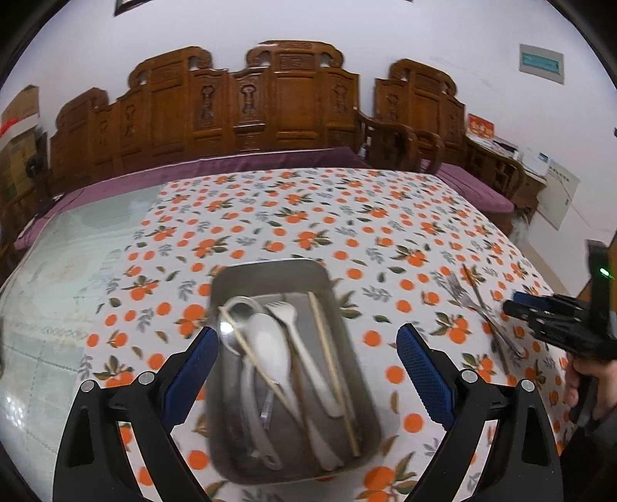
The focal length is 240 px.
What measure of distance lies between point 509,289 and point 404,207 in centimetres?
28.4

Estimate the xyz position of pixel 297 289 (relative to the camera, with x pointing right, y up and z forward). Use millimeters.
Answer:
(-13, -31, 280)

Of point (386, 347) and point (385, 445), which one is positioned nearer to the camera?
point (385, 445)

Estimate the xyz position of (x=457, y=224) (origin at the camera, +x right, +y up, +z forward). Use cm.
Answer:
(33.3, 8.4, 44.9)

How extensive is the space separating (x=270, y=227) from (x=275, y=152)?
83.4 cm

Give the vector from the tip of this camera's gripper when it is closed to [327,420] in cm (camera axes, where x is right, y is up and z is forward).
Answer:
(1.7, -10.6, 4.8)

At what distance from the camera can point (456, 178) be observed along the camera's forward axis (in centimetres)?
97.5

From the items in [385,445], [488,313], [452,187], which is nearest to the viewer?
[385,445]

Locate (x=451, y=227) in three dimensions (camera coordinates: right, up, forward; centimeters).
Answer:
(30.5, 7.6, 43.6)

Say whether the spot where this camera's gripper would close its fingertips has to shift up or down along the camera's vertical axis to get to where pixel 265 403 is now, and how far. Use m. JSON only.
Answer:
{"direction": "down", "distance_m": 0.091}

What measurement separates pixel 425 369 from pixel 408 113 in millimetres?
1491

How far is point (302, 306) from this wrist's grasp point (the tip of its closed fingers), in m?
0.143

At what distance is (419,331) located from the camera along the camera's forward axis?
25.2 cm

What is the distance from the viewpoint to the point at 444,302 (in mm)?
286

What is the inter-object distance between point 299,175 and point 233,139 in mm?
724

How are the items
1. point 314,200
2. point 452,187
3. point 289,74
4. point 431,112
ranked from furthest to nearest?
point 431,112
point 289,74
point 452,187
point 314,200

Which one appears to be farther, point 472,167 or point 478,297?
point 472,167

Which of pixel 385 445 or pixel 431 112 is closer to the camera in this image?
pixel 385 445

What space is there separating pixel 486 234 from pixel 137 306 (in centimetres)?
67.6

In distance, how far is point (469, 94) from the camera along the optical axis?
1039mm

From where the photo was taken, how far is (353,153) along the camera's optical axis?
1102 millimetres

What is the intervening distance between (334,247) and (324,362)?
0.615 feet

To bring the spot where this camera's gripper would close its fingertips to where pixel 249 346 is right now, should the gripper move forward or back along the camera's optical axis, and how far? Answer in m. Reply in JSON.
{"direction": "forward", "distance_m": 0.073}

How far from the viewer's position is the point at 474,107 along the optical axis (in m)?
1.089

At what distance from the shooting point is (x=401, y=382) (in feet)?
0.674

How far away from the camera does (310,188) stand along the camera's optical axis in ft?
1.694

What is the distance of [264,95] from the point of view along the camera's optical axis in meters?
0.978
